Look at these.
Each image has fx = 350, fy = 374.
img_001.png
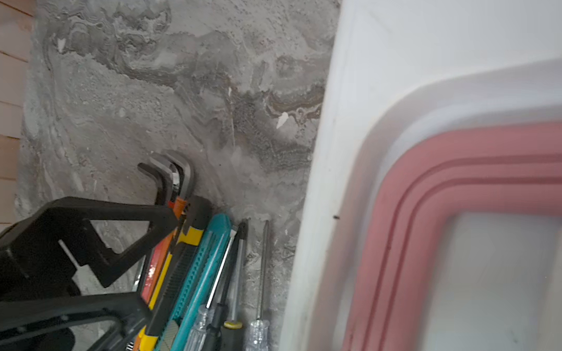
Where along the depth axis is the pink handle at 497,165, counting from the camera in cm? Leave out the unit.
7.6
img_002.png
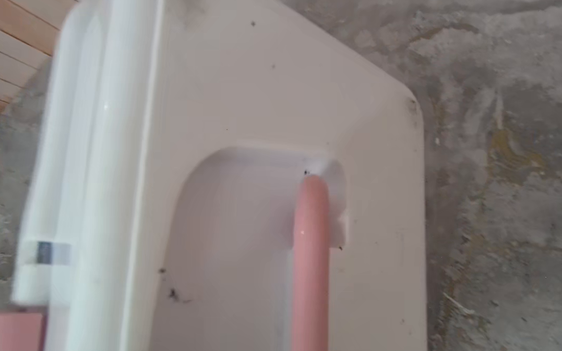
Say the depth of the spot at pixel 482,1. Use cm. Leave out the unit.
21.1
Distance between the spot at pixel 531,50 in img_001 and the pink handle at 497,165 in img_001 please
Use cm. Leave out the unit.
2.4
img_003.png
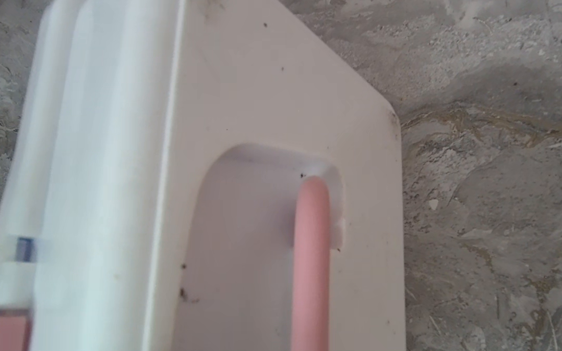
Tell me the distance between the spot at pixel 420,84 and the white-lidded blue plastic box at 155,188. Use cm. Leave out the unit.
19.3
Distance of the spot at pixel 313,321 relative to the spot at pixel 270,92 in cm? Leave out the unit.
6.5
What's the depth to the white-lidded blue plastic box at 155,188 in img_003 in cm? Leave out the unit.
8.0
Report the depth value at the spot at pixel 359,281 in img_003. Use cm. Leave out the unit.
13.0
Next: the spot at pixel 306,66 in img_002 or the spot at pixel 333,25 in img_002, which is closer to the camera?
spot at pixel 306,66 in img_002
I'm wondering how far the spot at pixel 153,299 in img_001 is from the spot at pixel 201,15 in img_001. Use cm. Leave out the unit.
24.3
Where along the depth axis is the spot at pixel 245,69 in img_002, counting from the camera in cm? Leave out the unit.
10.5
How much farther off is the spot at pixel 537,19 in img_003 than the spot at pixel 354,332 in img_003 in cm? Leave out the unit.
7.8
